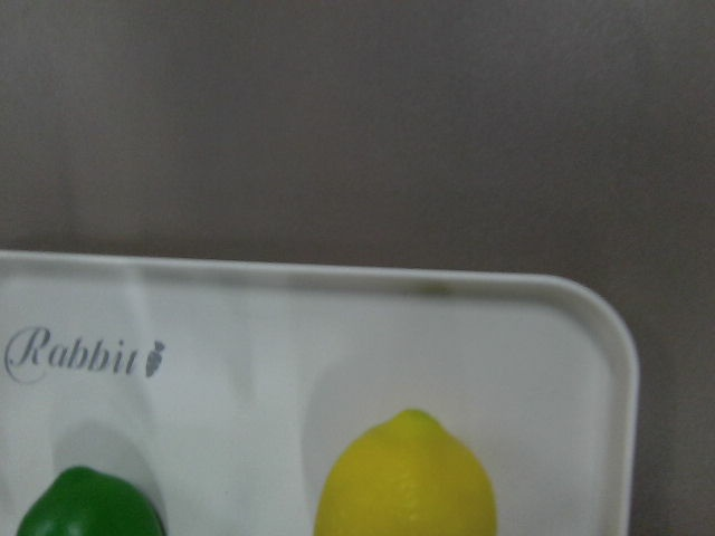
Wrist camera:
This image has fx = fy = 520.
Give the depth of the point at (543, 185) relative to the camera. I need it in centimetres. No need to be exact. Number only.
20

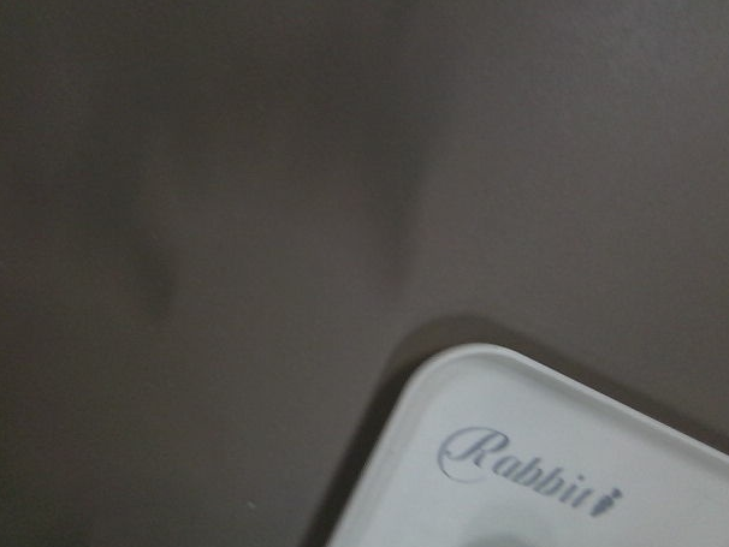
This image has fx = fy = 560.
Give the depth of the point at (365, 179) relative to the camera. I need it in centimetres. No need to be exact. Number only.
22

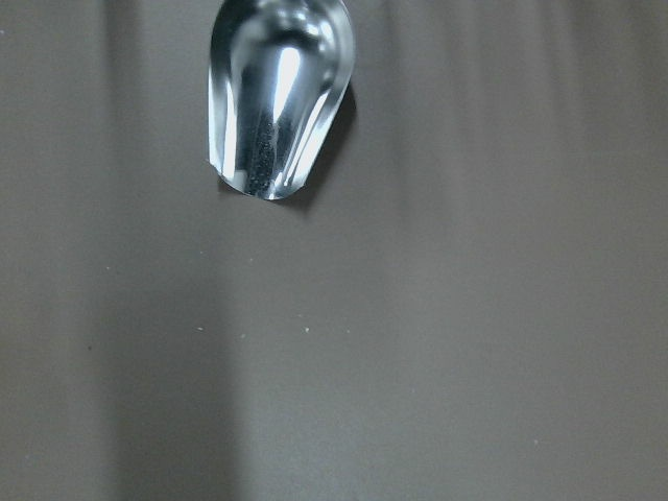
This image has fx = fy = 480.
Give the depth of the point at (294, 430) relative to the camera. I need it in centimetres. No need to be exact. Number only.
35

